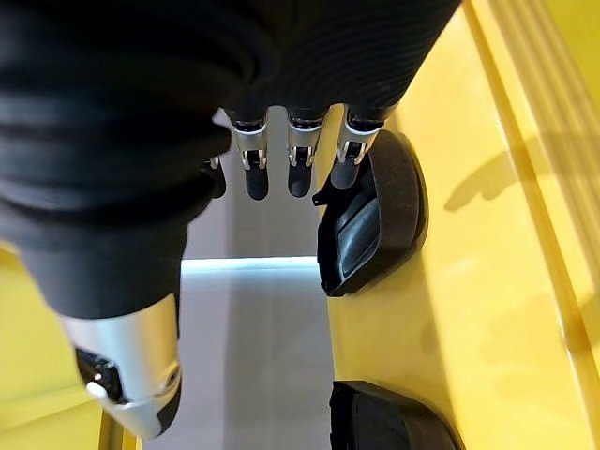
Between the surface at (567, 126) and the surface at (469, 378), the more distant from the lens is the surface at (469, 378).
Relative to the camera, the surface at (242, 124) sits at a depth of 5.3 inches.
Comparing the surface at (356, 355) with the surface at (38, 46), the object at greater depth is the surface at (356, 355).
From the lens, the surface at (442, 173) is about 8.4 inches away.
The Euclidean distance from the surface at (486, 317) to the surface at (567, 126) measures 4.3 inches.
